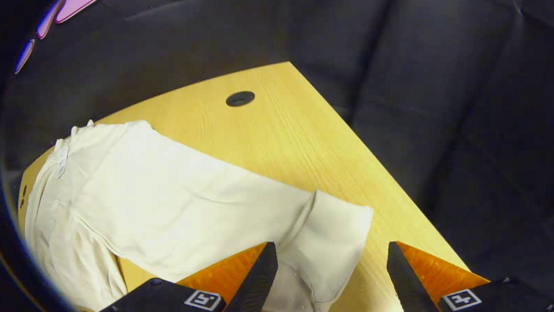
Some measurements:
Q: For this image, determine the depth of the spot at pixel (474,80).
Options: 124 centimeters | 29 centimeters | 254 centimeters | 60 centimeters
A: 29 centimeters
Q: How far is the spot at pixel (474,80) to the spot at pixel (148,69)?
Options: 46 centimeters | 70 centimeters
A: 70 centimeters
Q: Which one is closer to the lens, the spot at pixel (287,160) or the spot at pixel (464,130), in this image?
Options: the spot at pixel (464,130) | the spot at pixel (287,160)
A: the spot at pixel (287,160)
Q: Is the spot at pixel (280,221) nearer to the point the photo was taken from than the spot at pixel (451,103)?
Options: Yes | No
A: Yes
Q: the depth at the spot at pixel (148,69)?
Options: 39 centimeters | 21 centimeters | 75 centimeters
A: 39 centimeters
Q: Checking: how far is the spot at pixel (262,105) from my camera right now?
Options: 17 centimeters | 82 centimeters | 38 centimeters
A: 38 centimeters
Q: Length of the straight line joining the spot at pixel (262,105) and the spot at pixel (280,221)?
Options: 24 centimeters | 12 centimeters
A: 24 centimeters
